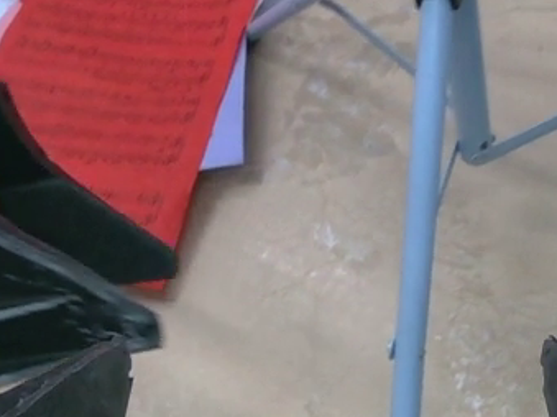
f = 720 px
Operator: Give the depth of pixel (147,4) relative to the camera. Round it. Say it as you would aloud.
Robot: Sixty-one centimetres
Operator: what is distance of pixel (46,403) to the camera
Round it. Say it as you would aloud.
Robot: Eleven centimetres
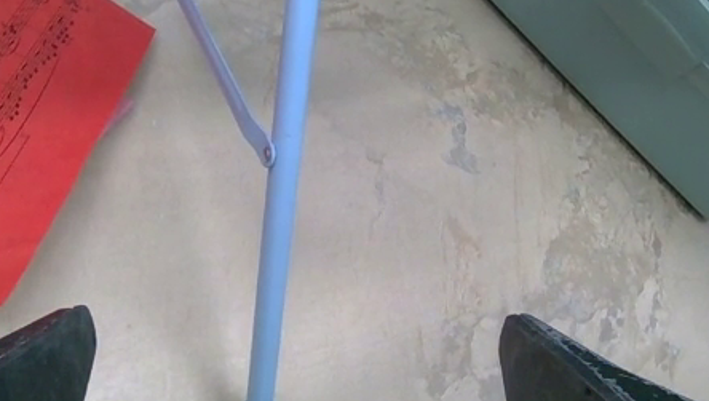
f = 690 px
Operator: Give the depth of pixel (168,277) relative to the camera. Round it. Say it as you would aloud.
Robot: Thirty-six centimetres
Operator: what is distance of pixel (206,165) to the camera
Round it. Say it as you would aloud.
Robot: Forty centimetres
